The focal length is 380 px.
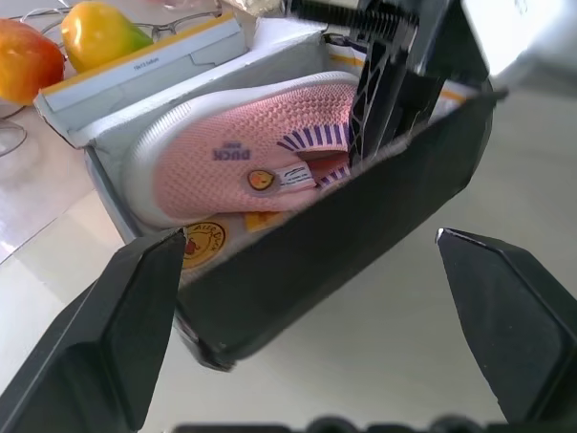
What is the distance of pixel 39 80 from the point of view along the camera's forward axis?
0.292 m

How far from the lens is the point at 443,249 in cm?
10.0

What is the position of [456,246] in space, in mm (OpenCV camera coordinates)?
(41, 7, 93)

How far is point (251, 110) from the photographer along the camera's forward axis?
216mm

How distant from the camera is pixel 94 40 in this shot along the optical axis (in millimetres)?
293

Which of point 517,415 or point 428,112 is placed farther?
point 428,112

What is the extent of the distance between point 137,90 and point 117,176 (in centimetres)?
7.9

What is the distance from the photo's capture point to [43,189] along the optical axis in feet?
0.862

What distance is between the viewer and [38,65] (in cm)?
28.9

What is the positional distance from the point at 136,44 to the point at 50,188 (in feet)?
0.447

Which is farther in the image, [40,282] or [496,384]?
[40,282]

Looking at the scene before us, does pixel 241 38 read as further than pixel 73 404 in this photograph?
Yes

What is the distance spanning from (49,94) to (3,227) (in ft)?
0.309

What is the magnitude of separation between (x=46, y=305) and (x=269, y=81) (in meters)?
0.199

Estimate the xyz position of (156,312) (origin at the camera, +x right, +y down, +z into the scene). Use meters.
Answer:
(-0.028, 0.020, 0.078)

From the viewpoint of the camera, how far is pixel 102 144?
219 millimetres

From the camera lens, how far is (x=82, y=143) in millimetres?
218

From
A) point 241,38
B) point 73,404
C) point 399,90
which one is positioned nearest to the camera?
point 73,404

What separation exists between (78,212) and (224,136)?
0.121 meters

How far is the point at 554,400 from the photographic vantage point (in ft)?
0.205

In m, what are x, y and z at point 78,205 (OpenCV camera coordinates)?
(-0.144, -0.007, 0.255)

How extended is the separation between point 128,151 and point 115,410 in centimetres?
18.3

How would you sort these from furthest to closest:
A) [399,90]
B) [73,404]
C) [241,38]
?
[241,38] > [399,90] > [73,404]
